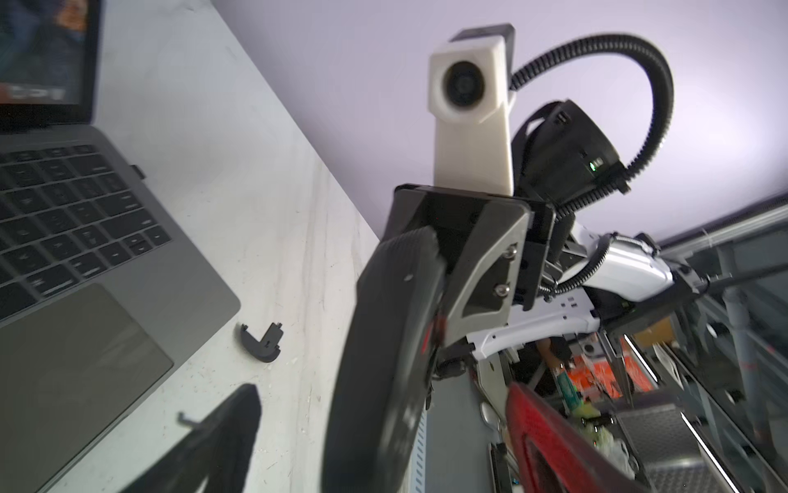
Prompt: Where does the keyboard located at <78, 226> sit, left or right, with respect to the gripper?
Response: left

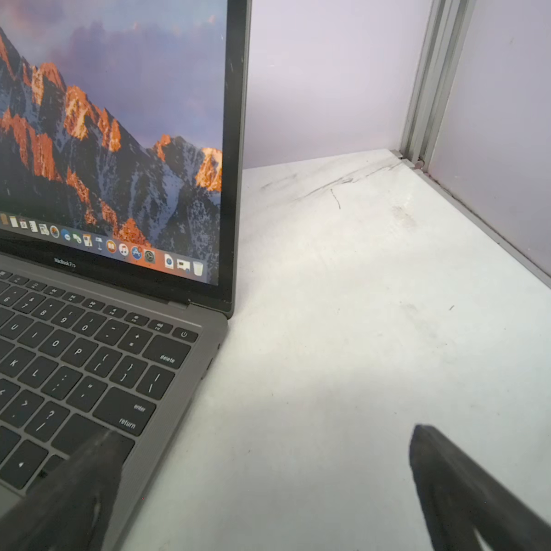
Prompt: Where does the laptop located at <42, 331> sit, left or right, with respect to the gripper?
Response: left

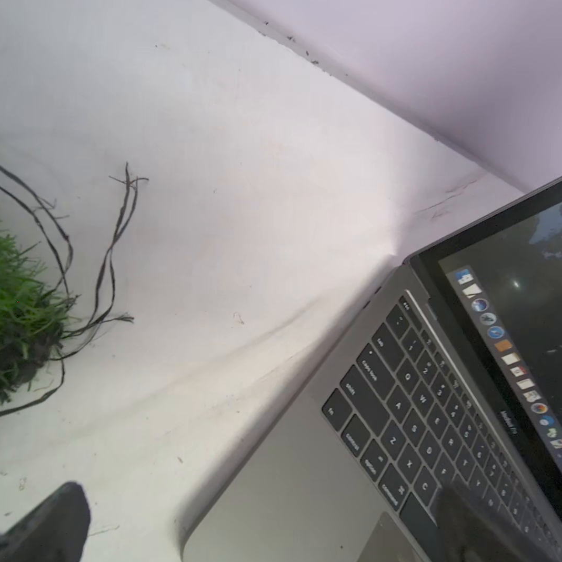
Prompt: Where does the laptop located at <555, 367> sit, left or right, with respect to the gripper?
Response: right

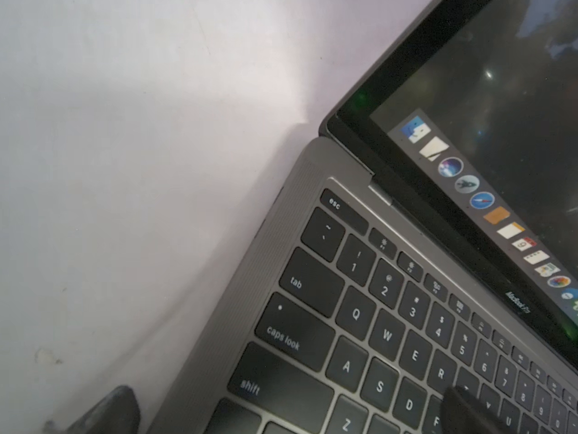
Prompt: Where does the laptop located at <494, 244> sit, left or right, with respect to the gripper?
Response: right

